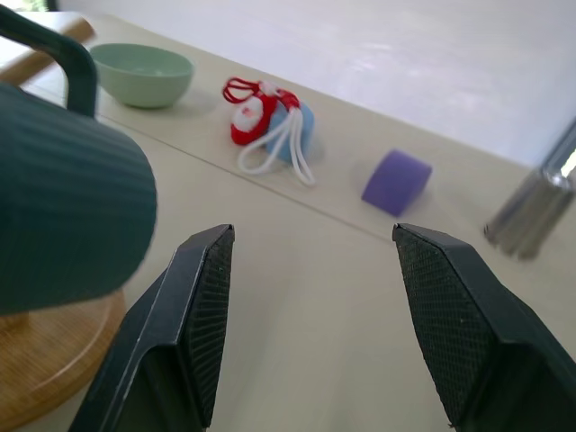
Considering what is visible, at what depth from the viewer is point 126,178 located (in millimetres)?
132

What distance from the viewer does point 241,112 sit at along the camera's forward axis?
425 millimetres

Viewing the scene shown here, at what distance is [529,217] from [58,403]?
0.417 meters

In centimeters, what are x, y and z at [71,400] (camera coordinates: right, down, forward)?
(-10.7, 9.4, 17.7)

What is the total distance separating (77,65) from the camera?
0.407 ft

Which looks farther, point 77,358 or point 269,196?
point 269,196

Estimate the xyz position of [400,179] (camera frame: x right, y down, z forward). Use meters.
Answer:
(0.128, -0.039, 0.388)

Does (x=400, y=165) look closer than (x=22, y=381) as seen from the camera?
No

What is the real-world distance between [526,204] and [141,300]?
40.5cm

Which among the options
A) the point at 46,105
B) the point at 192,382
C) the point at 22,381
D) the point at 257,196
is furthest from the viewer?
the point at 257,196

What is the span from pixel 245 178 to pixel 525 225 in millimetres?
296

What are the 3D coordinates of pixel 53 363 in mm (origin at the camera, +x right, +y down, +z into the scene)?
(-121, 78, 185)

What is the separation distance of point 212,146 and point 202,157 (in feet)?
0.111

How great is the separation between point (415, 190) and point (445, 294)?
1.088 feet

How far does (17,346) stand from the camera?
188mm

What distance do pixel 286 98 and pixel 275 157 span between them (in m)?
0.070

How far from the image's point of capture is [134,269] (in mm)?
140

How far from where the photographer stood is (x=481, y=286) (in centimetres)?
6.5

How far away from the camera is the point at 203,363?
6.7cm

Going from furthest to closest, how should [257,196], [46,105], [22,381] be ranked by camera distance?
[257,196] > [22,381] > [46,105]

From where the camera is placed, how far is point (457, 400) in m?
0.067

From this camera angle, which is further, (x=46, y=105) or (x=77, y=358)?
(x=77, y=358)

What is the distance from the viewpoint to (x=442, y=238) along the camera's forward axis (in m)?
0.081
